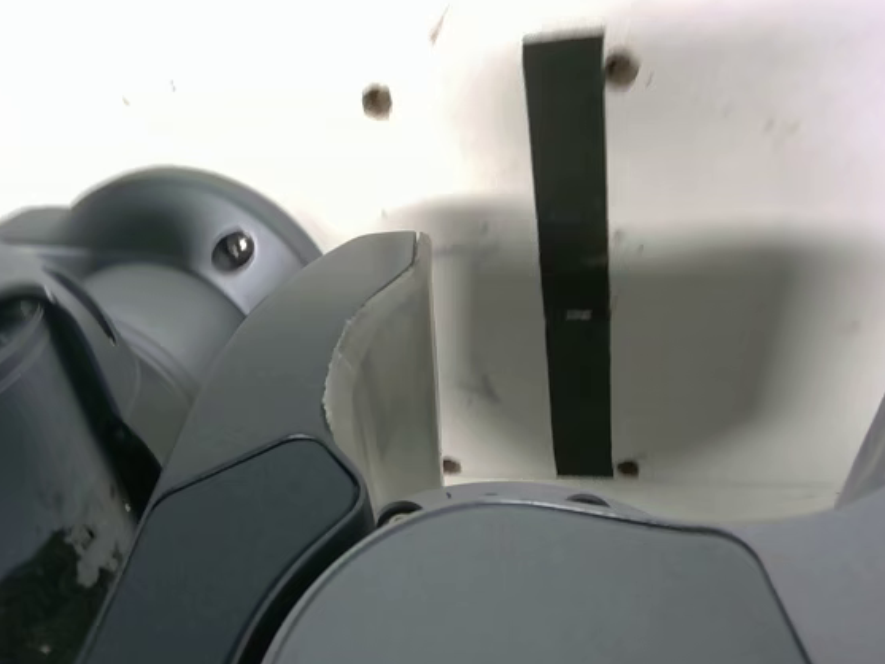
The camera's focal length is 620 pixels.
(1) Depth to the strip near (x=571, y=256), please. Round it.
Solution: Approx. 18 centimeters
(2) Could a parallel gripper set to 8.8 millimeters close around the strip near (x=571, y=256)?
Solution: No
